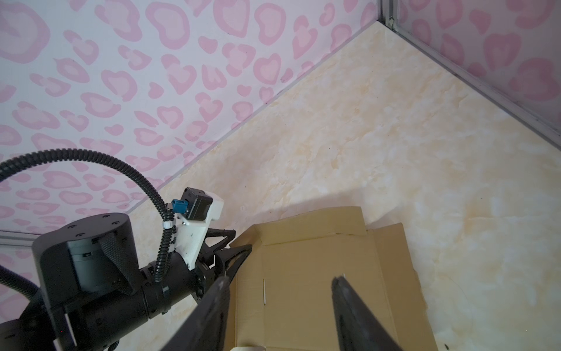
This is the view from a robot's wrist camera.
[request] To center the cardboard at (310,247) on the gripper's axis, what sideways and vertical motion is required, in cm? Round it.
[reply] In gripper coordinates, pointing the fingers straight at the cardboard at (310,247) calls for a shift of 6 centimeters to the right and 17 centimeters down.
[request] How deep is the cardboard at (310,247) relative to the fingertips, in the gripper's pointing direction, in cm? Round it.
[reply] In the gripper's forward direction, the gap from the tips to the cardboard at (310,247) measures 20 centimeters.
